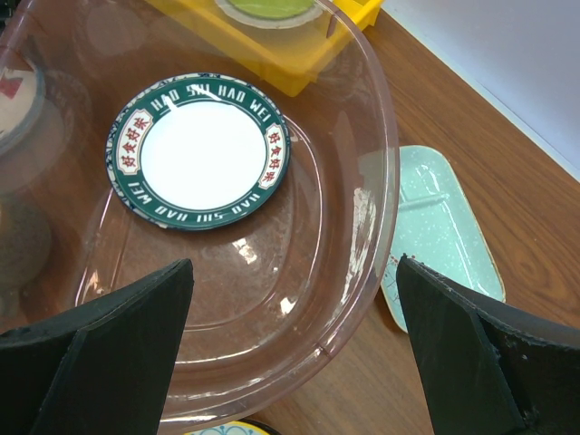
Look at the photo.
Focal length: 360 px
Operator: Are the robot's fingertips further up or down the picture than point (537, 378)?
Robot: Up.
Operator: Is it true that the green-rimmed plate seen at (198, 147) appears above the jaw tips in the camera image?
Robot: Yes.
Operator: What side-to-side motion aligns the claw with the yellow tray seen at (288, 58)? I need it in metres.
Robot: 0.009 meters left.
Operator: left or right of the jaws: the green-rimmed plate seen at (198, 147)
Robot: Left.
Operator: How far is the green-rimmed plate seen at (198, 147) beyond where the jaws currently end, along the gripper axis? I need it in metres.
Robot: 0.262 meters.
